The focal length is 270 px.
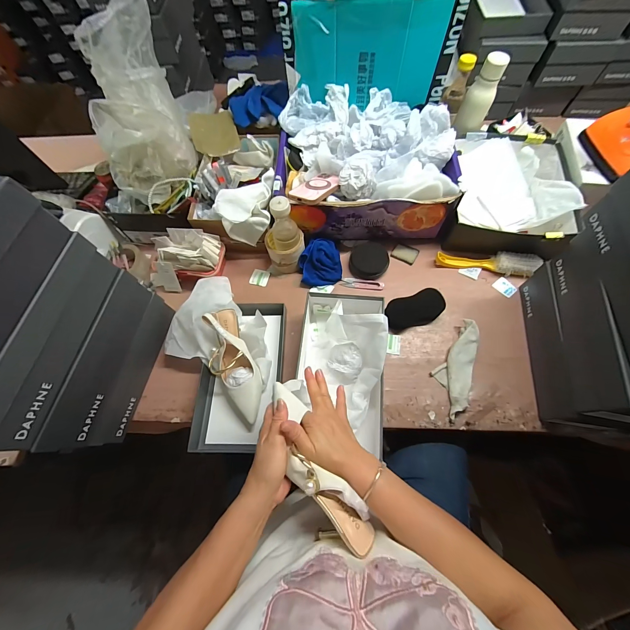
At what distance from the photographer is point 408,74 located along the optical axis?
23.56 inches

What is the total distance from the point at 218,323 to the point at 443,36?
72.1cm

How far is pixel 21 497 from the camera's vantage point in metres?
0.984

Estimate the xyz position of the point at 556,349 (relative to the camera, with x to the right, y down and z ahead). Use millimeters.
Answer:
(434, 62, 493)

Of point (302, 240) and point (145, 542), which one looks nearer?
point (302, 240)

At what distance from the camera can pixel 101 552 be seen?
1030mm

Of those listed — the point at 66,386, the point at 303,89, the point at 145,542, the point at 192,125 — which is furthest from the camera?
the point at 145,542

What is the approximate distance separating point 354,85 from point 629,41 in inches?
26.52

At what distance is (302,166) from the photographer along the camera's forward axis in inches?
25.84

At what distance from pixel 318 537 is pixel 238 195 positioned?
62.9 centimetres

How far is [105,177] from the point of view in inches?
28.50

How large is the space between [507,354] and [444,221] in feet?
1.062

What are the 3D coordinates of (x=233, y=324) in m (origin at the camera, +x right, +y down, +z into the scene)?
(-0.168, 0.019, 0.570)

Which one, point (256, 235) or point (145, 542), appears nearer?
point (256, 235)

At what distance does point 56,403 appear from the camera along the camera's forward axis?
1.317 feet

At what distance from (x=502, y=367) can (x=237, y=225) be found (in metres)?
0.638

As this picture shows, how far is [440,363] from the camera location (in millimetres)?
571

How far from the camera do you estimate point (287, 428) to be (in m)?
0.356

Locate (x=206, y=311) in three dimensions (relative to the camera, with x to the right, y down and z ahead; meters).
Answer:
(-0.224, -0.008, 0.565)

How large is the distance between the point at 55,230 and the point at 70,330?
0.145 m

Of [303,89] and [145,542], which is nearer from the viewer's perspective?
[303,89]

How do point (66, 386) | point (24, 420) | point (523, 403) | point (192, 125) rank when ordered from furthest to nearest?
point (192, 125)
point (523, 403)
point (66, 386)
point (24, 420)

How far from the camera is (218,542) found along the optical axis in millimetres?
310
